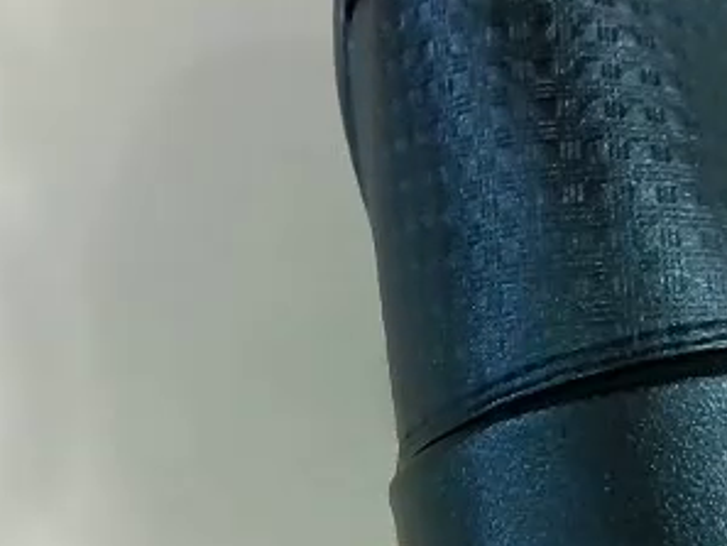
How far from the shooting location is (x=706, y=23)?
107 mm

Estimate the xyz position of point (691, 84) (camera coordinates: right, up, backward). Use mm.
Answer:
(40, 24, -104)

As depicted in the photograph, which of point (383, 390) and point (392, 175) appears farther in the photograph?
point (383, 390)

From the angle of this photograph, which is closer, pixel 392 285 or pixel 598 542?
pixel 598 542

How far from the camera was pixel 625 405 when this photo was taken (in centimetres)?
9.3

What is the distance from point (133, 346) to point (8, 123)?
8.5cm

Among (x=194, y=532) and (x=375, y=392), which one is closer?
(x=375, y=392)

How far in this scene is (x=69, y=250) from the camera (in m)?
0.278

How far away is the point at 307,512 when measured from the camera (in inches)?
11.01

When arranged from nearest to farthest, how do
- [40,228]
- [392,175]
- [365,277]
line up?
1. [392,175]
2. [365,277]
3. [40,228]

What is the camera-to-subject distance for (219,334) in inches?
10.74

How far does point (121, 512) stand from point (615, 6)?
25.2 centimetres

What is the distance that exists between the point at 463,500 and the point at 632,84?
2.13 inches

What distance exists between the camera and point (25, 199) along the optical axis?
10.95 inches

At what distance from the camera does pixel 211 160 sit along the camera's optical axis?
0.262 m

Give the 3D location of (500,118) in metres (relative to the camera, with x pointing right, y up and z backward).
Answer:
(0.017, 0.019, -0.107)

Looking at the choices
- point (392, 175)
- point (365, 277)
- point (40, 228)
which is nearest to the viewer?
point (392, 175)

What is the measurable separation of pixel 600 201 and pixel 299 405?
0.607ft

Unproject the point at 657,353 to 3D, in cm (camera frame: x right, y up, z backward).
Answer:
(3.2, -0.9, -9.4)

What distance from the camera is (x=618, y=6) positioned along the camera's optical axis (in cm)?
10.5

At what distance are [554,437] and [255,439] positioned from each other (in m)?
0.194

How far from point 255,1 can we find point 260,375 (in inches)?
4.46

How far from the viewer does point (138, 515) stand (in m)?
0.294
